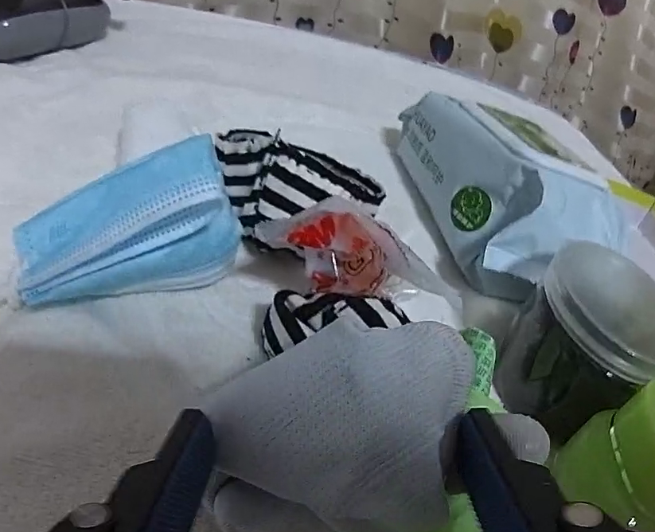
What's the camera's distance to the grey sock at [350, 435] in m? 0.099 meters.
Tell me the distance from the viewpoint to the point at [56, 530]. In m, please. 0.065 meters.
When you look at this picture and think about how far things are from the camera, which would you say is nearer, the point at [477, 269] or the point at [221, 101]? The point at [477, 269].
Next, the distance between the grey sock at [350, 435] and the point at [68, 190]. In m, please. 0.186 meters.
